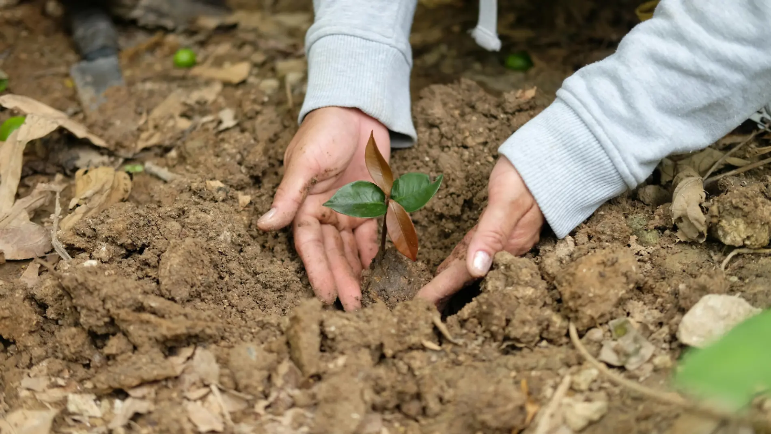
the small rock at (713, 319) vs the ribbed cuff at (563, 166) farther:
the ribbed cuff
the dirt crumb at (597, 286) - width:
6.4 cm
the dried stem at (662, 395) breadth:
0.6 cm
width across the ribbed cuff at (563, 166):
9.0 cm
